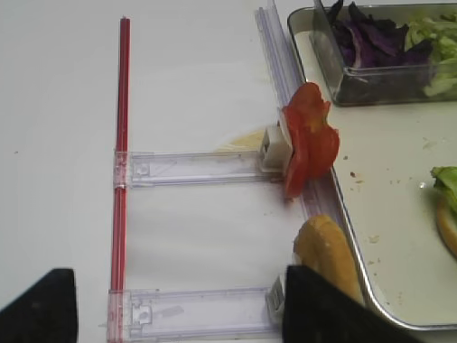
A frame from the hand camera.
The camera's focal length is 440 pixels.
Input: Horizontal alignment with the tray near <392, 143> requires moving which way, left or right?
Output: right
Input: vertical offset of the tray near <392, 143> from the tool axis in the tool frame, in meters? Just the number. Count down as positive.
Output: 0.038
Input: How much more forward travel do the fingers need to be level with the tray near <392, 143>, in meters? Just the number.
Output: 0.304
